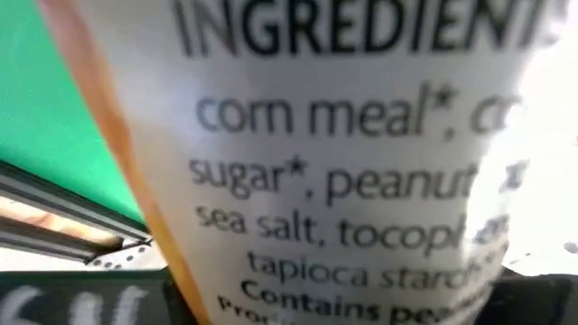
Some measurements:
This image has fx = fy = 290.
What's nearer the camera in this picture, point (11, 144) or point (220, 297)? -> point (220, 297)
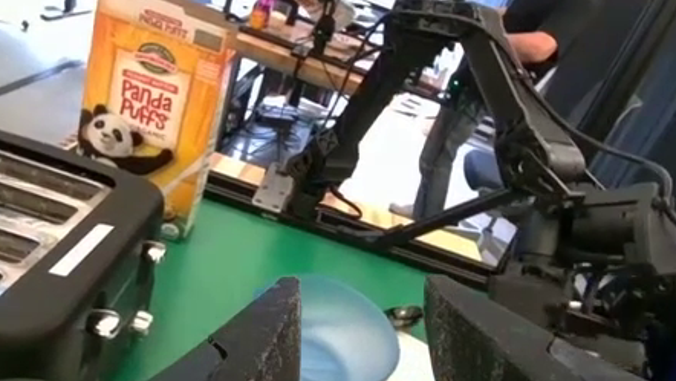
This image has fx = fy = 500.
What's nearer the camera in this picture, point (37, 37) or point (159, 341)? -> point (159, 341)
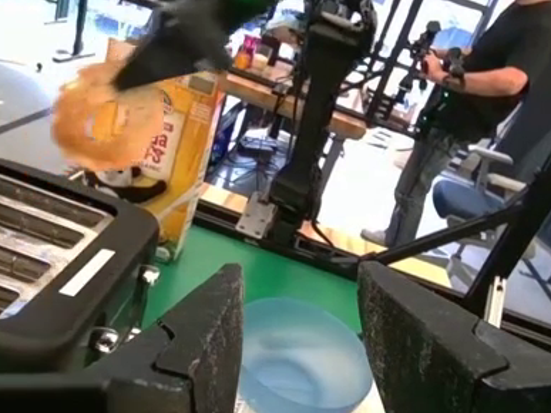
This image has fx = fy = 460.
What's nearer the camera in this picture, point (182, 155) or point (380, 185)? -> point (182, 155)
